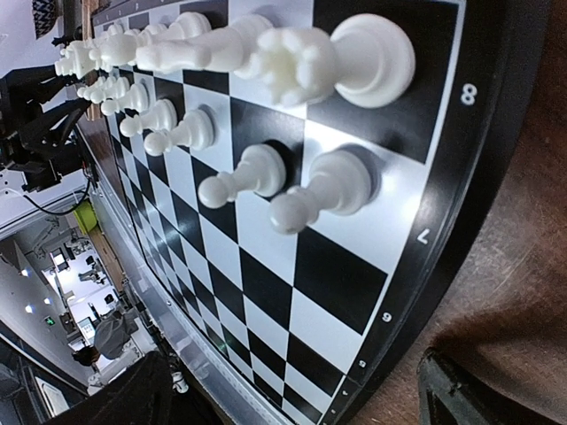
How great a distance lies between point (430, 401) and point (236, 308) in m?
0.117

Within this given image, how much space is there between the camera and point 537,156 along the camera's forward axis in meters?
0.049

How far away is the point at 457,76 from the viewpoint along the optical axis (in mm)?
48

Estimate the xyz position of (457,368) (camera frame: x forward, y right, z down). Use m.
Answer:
(0.071, 0.050, 0.047)

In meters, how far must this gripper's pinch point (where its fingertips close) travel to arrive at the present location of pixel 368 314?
0.032

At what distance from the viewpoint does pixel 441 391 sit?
2.85 inches

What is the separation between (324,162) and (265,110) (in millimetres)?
27

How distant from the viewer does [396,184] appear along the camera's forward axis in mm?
68

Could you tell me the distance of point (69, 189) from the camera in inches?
28.52

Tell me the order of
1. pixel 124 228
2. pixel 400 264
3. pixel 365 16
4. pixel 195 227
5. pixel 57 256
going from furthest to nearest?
pixel 57 256 > pixel 124 228 > pixel 195 227 > pixel 400 264 > pixel 365 16

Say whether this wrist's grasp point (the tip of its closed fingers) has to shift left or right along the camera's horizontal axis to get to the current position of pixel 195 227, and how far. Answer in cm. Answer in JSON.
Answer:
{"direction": "left", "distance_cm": 5.2}

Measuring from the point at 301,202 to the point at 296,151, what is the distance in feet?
0.081

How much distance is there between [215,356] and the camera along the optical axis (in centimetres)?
33.8

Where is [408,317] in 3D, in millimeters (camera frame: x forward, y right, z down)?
(83, 37, 33)

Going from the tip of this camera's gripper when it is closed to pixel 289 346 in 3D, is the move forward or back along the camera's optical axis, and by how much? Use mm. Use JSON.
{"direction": "forward", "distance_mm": 49}

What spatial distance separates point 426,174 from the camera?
0.204 feet

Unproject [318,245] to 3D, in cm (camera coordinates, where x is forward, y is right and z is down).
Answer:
(9.5, 1.0, 1.1)

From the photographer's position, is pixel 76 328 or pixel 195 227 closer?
pixel 195 227

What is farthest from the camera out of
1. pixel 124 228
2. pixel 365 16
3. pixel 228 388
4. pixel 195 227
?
pixel 124 228

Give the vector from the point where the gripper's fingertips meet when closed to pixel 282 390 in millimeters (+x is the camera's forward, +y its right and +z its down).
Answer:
(90, -6, 69)

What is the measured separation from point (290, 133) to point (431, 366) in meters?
0.085

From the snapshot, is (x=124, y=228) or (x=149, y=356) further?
(x=124, y=228)

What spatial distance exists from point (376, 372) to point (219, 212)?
0.311ft

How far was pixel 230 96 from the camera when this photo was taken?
93mm

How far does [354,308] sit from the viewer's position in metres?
0.097

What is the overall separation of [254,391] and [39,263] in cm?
437.9

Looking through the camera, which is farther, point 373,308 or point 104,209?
point 104,209
